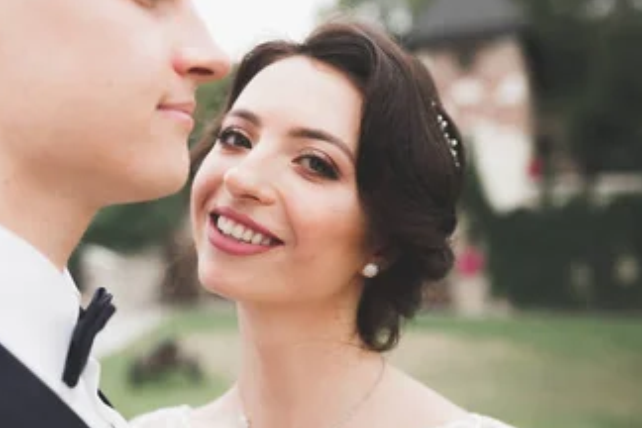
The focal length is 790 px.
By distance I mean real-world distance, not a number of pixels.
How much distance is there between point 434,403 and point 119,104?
1.77 meters

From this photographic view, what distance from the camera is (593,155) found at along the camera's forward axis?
102 feet

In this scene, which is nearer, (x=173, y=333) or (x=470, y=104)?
(x=173, y=333)

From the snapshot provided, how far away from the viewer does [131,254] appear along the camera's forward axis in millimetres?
29333

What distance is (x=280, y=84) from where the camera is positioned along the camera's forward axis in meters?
2.42

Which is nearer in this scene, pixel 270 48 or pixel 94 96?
pixel 94 96

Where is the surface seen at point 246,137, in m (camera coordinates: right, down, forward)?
(-0.23, -0.23, 2.42)

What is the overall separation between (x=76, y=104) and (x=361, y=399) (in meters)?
1.69

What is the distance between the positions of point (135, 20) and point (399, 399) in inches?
68.8

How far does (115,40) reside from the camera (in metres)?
1.07

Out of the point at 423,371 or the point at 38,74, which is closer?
the point at 38,74

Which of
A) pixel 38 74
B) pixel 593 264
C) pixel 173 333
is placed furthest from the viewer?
pixel 593 264

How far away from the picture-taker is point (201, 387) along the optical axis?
12.1 meters

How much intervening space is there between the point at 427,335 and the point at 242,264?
17.4 m

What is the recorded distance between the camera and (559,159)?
116 ft

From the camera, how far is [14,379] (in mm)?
1005

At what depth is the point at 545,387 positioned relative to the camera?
12.9 metres

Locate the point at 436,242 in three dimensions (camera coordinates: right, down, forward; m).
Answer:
(0.36, 0.09, 2.59)

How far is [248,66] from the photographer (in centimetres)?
273

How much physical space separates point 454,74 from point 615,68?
219 inches

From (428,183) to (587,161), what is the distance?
1209 inches

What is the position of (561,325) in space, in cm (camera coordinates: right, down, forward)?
(623, 294, 2157)

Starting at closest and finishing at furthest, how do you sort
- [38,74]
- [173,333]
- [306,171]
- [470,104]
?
1. [38,74]
2. [306,171]
3. [173,333]
4. [470,104]
